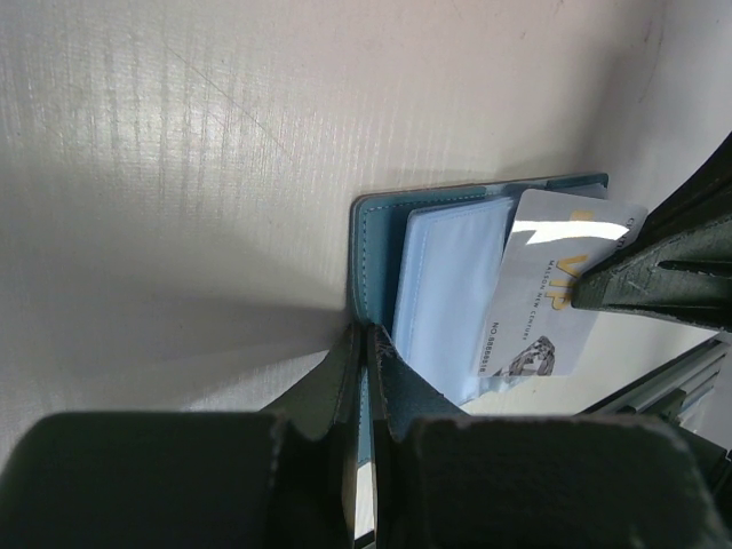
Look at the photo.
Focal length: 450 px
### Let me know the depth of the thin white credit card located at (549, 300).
19.3 cm

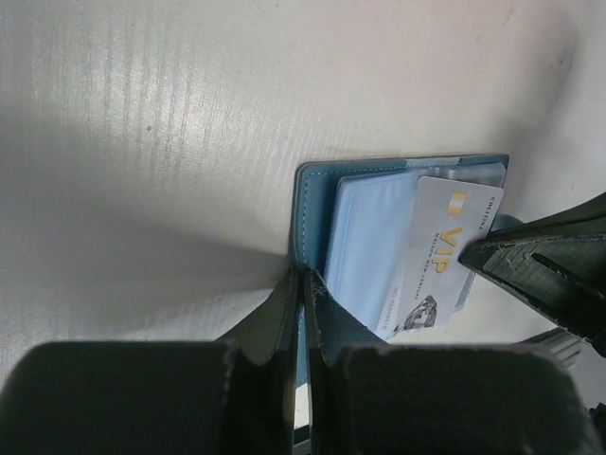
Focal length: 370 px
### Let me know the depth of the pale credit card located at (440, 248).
19.5 cm

